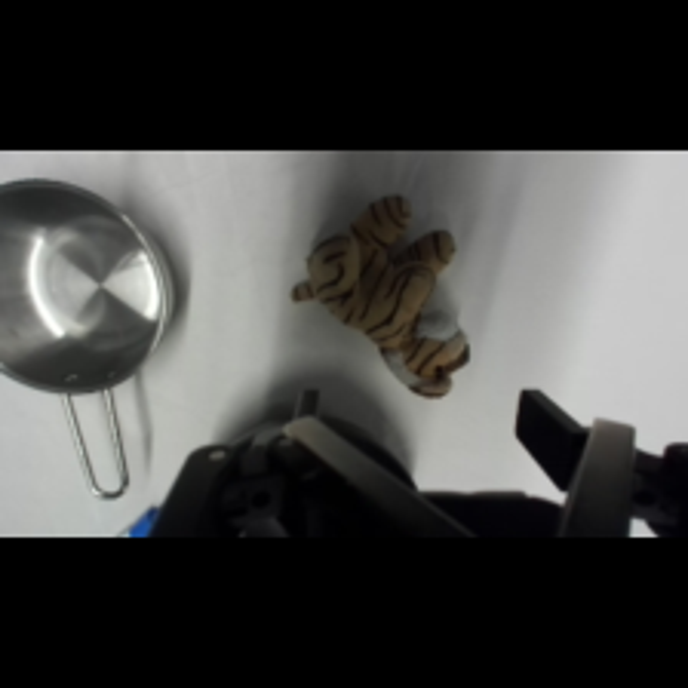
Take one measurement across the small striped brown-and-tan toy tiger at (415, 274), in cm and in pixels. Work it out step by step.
Physical span ≈ 9.1 cm
Endpoints: (368, 337), (448, 232)
Span in pixels = √((448 − 368)² + (337 − 232)²) = 132 px
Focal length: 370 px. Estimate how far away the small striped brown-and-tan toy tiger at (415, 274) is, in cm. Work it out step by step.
Distance = focal length × physical span ÷ span in pixels = 370 × 9.1 ÷ 132 = 25.5 cm
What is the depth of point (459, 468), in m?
0.335
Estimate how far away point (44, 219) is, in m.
0.259
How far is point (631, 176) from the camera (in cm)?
28.4
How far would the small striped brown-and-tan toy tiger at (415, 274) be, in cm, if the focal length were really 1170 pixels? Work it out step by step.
Distance = focal length × physical span ÷ span in pixels = 1170 × 9.1 ÷ 132 = 80.7 cm
